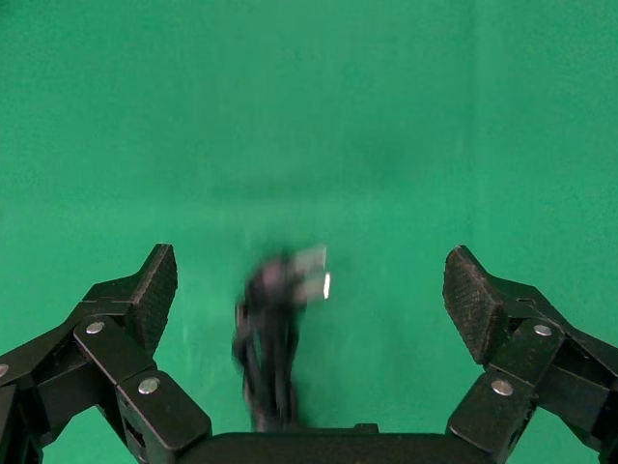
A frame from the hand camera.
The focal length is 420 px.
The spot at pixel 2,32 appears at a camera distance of 0.221 m.
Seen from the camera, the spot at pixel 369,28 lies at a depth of 0.224 m.
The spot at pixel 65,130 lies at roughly 0.229 m from the camera.
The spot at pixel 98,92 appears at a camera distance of 0.227 m.
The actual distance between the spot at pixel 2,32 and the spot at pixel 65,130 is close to 0.061 m.
